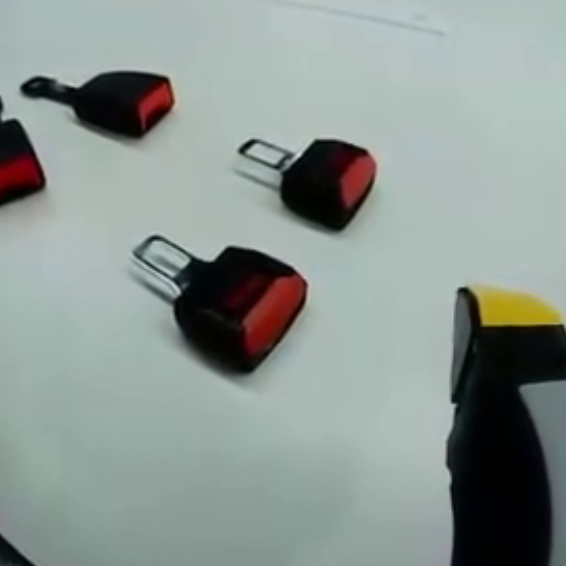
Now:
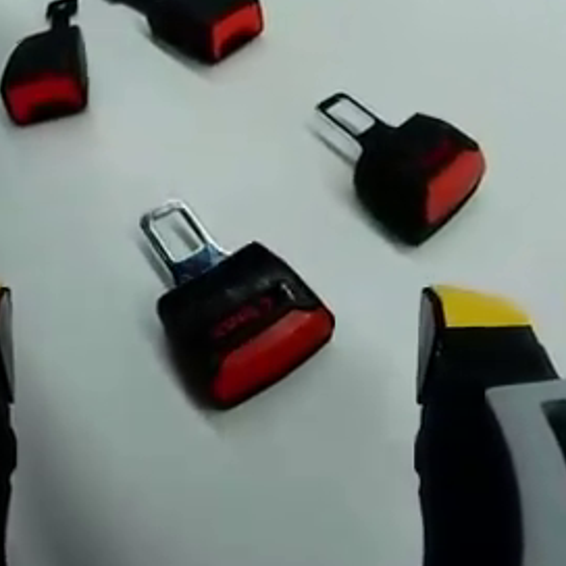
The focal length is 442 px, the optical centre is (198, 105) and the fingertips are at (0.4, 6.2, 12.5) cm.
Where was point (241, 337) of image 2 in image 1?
[249, 305]
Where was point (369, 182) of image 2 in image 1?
[293, 194]
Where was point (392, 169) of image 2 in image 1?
[307, 181]
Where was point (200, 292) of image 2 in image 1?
[205, 285]
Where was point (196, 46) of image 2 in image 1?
[122, 124]
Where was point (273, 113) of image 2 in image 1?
[200, 164]
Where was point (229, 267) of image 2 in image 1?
[219, 265]
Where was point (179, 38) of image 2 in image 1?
[105, 120]
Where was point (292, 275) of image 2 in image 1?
[270, 259]
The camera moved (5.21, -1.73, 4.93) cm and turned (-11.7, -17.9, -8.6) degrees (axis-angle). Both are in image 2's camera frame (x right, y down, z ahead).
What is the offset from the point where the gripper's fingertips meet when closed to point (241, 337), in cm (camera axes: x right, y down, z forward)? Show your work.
Same point in image 1: (249, 305)
Lens distortion: large, but it mostly cancels out here
Corrected for the turn = (249, 305) rotated by (11.7, 17.9, 8.6) degrees = (364, 230)
Disparity in x = 364 − 241 = 123 px
Pixels from centre = 364 − 198 = 166 px
Depth = (focal length × move right − pixels from centre × move ahead) / disparity = (442 × 5.21 − 166 × 4.93) / 123 = (2302.82 − 818.38) / 123 = 1484.44 / 123 = 12.1 cm
Right of the camera ≈ 1.3 cm
Down from the camera ≈ 7.1 cm
From the fingertips = (right, down, depth) − fingertips = (1.3, 7.1, 12.1) − (0.4, 6.2, 12.5) = (0.9, 0.9, -0.4) cm
Would the fingertips close on that exact spot? yes
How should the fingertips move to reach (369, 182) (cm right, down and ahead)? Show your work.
Same point in image 1: (293, 194)
Lens distortion: too large to triangulate
Depth by eye ≈ 17.8 cm
Right of the camera ≈ 7.3 cm
Down from the camera ≈ 3.3 cm
From the fingertips = (right, down, depth) − fingertips = (7.3, 3.3, 17.8) − (0.4, 6.2, 12.5) = (6.9, -2.9, 5.3) cm
Would the fingertips close on that exact spot? no
